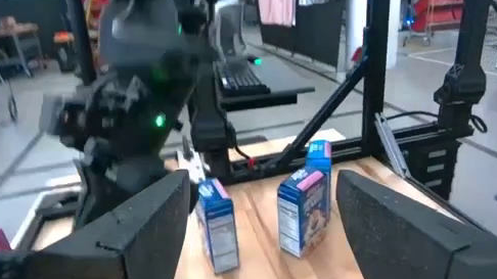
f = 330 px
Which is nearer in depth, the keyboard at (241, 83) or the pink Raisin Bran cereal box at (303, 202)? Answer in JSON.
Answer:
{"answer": "pink Raisin Bran cereal box"}
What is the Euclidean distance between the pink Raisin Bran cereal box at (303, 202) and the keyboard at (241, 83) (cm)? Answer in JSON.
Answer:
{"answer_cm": 70.4}
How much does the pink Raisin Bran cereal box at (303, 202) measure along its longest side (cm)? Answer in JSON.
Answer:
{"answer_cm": 13.0}
